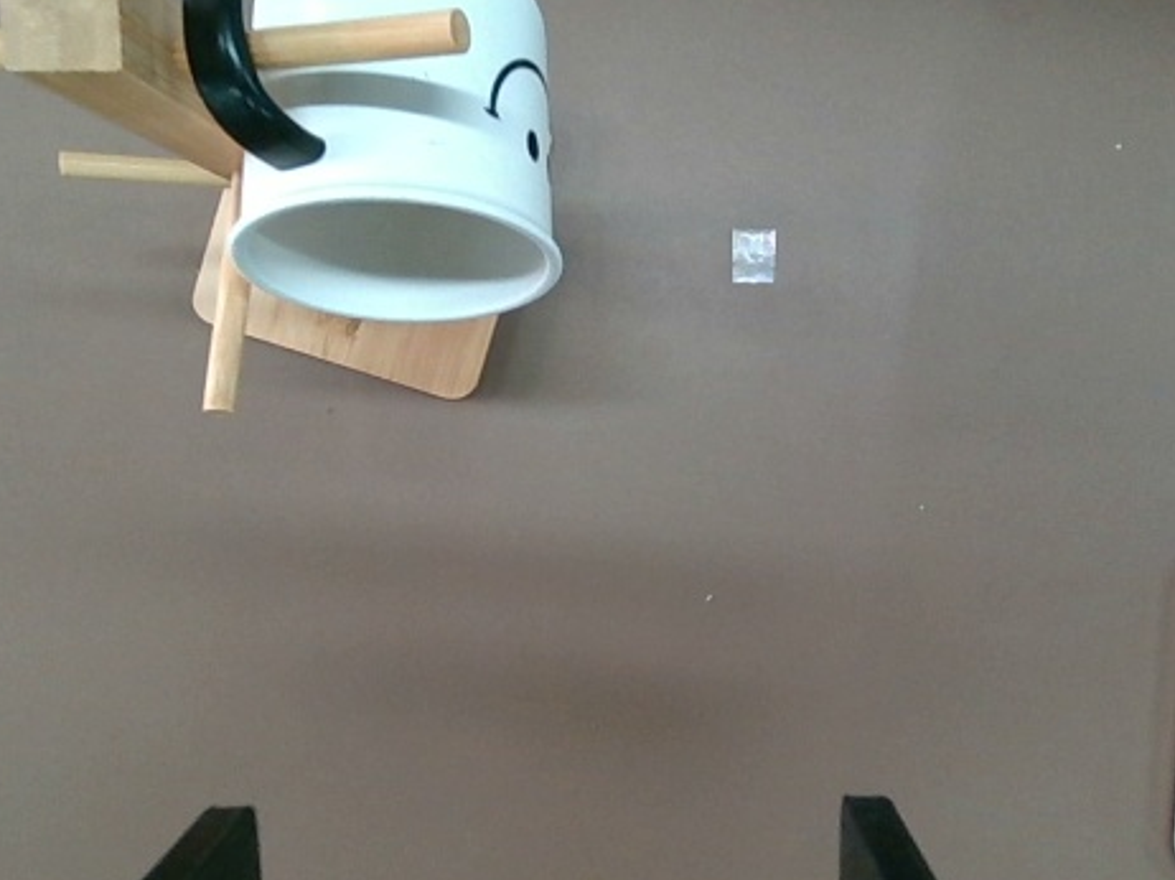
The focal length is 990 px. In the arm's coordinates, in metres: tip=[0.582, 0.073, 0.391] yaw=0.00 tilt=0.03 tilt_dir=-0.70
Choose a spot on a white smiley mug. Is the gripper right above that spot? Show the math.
White smiley mug: at (400, 136)
Where the gripper would land: (586, 486)
Error right in the image ~ -0.041 m
Error up in the image ~ 0.134 m
Image right, in the arm's axes = (cos(yaw), sin(yaw)) = (cos(0.00), sin(0.00)) = (1.000, 0.000)
Image up, in the arm's axes = (-sin(yaw), cos(yaw)) = (0.000, 1.000)
Move = error right * image right + error up * image up = -0.041 * (1.000, 0.000) + 0.134 * (0.000, 1.000) = (-0.041, 0.134) m
Target = tip + move = (0.582, 0.073) + (-0.041, 0.134) = (0.541, 0.207) m
Distance to move = sqrt((-0.041)**2 + 0.134**2) = 0.140 m
Lined up (within 0.02 m)? 0.140 >= 0.02, so no
